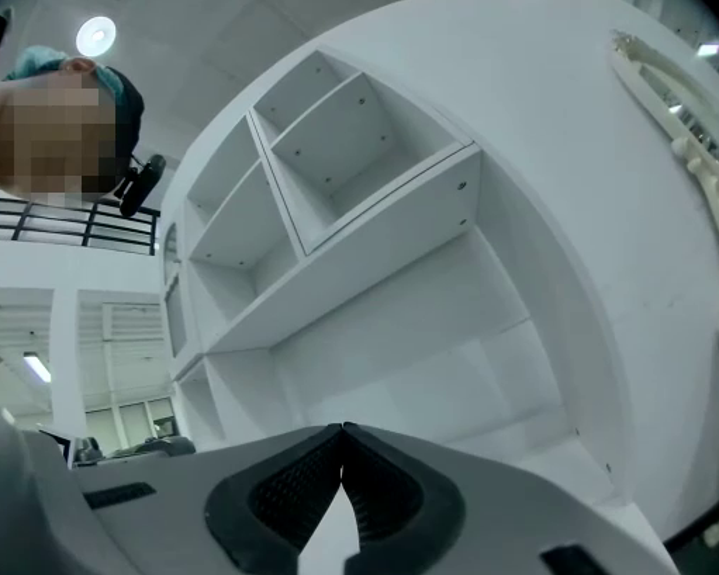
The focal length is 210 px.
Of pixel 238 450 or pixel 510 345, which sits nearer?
pixel 238 450

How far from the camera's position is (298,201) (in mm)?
389

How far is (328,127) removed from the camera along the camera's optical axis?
17.12 inches

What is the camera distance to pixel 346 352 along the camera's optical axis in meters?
0.563

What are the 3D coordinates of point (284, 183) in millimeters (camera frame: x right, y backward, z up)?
(-139, -380, 203)

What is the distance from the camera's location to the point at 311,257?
0.324m

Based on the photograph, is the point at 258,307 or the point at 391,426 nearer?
the point at 258,307

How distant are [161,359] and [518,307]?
4.624 metres

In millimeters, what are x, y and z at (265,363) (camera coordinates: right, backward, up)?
(-300, -607, -237)

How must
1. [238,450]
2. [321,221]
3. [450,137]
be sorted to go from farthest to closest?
[321,221], [450,137], [238,450]

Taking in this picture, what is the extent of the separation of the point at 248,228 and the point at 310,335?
37.8cm

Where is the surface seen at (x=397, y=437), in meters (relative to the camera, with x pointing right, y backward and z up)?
(0.018, -0.082, -0.068)

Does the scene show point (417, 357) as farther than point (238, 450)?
Yes

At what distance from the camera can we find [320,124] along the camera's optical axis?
42.1cm

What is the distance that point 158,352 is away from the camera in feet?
7.911

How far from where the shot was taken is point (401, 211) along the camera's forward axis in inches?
11.82

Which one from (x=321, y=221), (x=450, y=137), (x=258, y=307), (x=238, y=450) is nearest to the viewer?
(x=238, y=450)

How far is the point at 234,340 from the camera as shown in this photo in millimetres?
466

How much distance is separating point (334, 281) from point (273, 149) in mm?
334

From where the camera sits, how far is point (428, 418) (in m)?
0.439

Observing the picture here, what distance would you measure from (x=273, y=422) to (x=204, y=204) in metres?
0.848

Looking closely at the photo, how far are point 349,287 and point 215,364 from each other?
0.407m

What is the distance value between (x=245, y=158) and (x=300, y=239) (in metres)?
0.597
